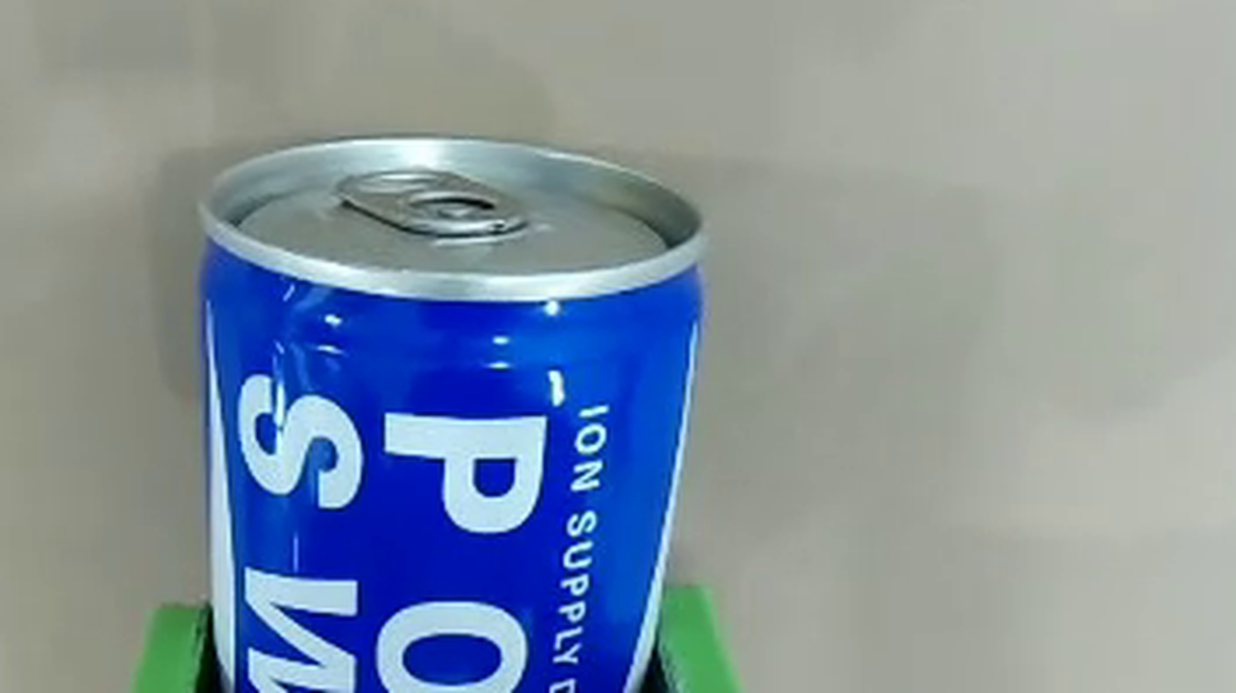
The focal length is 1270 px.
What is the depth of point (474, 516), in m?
0.112
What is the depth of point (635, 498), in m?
0.119
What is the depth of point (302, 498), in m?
0.115
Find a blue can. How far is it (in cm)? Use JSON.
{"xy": [449, 320], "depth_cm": 10.7}
